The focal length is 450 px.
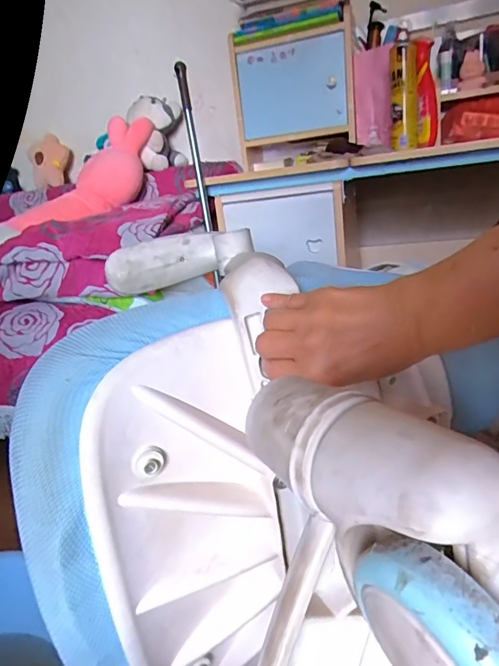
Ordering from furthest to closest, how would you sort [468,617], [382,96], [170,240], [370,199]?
[370,199] → [382,96] → [170,240] → [468,617]

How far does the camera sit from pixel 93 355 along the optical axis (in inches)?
13.85

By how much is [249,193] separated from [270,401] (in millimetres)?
984

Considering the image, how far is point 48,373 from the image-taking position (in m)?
0.339

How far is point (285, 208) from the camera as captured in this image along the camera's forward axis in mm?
1053

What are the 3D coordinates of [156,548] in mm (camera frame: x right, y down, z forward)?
(-79, 182, 380)

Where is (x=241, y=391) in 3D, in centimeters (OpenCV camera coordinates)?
(-0.7, 5.2, 40.0)

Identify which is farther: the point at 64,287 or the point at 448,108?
the point at 448,108

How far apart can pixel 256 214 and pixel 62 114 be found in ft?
4.172

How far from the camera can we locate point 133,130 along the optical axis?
5.112 feet

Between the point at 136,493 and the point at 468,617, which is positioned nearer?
the point at 468,617

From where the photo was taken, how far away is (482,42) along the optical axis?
1159 mm

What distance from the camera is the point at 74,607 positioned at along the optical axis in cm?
34.1

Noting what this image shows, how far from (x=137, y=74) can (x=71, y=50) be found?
0.881 ft

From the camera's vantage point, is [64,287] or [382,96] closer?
[64,287]

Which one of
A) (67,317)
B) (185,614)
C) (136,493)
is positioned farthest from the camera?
(67,317)

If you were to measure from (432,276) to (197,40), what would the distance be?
1.454 metres

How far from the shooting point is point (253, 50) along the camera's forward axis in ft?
4.368

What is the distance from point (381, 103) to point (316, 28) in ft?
0.999

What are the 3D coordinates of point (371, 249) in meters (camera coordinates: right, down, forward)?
(0.398, -0.272, 1.471)

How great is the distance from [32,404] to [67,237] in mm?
669

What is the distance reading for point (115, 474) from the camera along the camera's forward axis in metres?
0.353

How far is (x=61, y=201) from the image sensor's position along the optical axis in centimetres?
141.9
